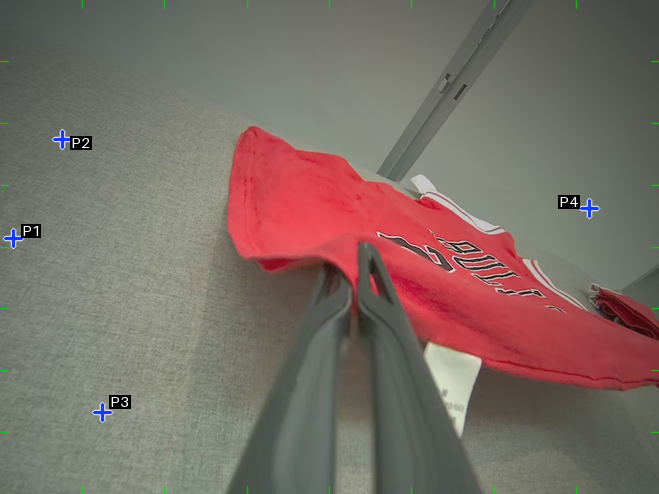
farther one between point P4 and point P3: Point P4
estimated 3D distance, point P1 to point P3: 4 inches
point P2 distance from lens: 9 inches
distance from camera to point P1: 7 inches
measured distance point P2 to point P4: 46 inches
